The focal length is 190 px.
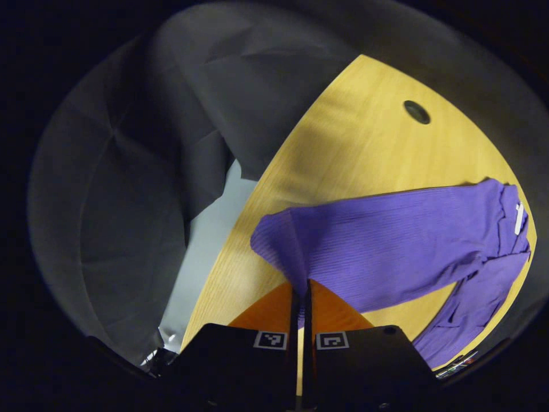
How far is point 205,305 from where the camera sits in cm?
14.7

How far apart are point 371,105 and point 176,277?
1.016 metres

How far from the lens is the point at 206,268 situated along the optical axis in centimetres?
79.0

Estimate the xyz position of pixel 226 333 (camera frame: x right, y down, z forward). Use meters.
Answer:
(-0.025, 0.066, 0.063)

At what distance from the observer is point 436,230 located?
0.496 feet

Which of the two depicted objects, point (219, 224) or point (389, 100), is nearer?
point (389, 100)

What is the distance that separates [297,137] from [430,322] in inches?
13.20

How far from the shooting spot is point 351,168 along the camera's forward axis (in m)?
0.164

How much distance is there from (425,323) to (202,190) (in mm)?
820

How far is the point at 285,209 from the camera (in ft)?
0.523

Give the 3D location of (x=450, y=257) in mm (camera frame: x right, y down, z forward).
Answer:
(223, 76, 143)

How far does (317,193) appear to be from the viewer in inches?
6.37

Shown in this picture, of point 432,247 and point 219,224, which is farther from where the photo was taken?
point 219,224

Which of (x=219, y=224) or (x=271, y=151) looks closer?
(x=271, y=151)

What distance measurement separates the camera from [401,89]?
176mm

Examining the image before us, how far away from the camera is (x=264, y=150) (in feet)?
2.000

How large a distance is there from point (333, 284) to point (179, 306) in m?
0.989

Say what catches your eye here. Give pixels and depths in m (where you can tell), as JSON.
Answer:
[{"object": "white tag", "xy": [519, 218]}, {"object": "wooden table", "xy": [357, 149], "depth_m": 0.167}, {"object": "purple ribbed garment", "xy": [391, 240], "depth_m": 0.154}]
